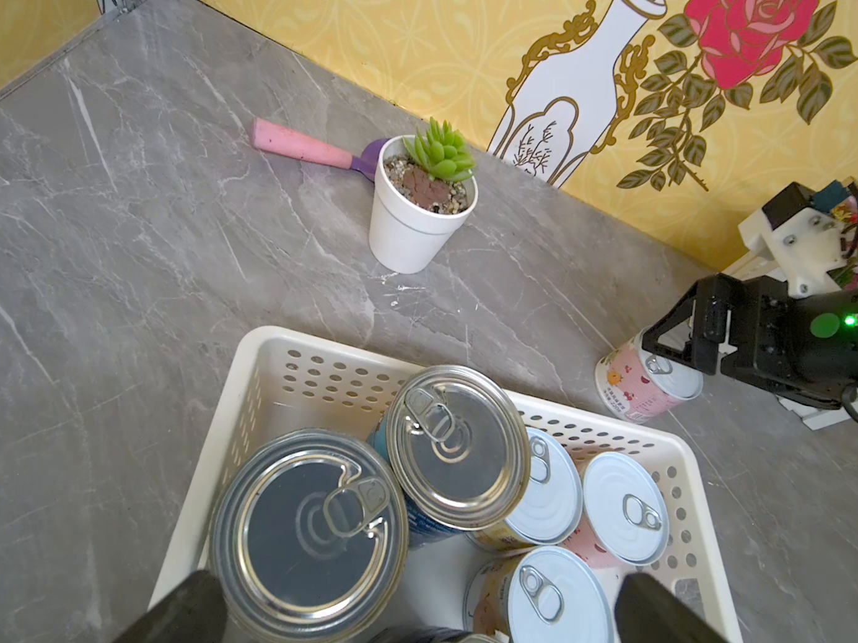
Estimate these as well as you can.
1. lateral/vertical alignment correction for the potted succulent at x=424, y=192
1.0 centimeters right / 4.8 centimeters up
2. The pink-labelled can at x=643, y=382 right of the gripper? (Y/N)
Y
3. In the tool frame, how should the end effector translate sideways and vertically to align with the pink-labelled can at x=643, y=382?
21.7 centimeters right / 10.6 centimeters down
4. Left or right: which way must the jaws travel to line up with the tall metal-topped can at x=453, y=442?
Right
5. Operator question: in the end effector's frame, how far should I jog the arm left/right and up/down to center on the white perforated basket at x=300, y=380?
7.7 centimeters left / 5.2 centimeters down
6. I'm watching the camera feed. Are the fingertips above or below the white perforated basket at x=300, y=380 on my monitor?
Below
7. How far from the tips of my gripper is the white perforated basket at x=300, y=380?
20.7 centimeters
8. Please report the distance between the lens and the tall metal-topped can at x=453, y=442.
22.7 centimeters
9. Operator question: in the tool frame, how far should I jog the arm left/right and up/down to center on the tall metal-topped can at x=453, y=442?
2.2 centimeters right / 5.2 centimeters down
